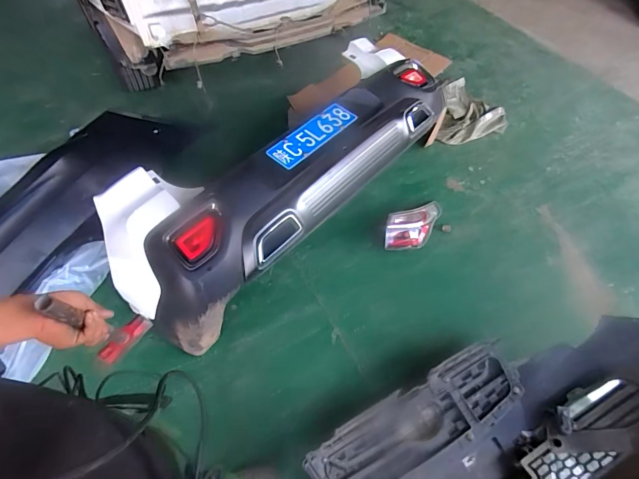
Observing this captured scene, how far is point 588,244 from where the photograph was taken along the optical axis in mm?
1675

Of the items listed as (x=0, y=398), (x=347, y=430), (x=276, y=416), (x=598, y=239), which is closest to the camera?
(x=0, y=398)

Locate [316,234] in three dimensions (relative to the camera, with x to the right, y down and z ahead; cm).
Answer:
(-1.6, -2.5, 170.6)

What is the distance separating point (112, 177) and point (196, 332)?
81.6 cm

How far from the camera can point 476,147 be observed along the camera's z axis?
2003mm

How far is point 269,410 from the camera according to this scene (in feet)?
4.331

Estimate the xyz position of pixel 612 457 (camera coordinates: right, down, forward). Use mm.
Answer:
(917, 682, 1101)

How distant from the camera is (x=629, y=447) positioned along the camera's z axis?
1.098m

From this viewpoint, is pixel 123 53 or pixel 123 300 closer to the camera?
pixel 123 300

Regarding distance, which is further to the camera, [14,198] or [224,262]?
[14,198]

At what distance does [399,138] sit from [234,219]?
0.790 m

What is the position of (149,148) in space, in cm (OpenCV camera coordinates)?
(-71.8, -38.3, 148.1)

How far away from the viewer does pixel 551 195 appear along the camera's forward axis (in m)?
1.836

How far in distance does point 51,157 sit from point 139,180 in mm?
506

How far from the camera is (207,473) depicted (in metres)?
0.481

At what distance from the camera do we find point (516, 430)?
124.0cm

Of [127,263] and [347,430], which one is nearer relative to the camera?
[347,430]

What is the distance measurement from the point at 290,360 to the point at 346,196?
2.282 ft

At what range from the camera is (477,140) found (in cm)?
202.5

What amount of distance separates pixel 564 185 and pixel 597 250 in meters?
0.415

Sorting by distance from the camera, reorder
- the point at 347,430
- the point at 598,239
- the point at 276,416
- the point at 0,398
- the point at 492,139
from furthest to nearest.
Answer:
the point at 492,139 → the point at 598,239 → the point at 276,416 → the point at 347,430 → the point at 0,398

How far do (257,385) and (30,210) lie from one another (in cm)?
123.4

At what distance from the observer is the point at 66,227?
1.559 metres
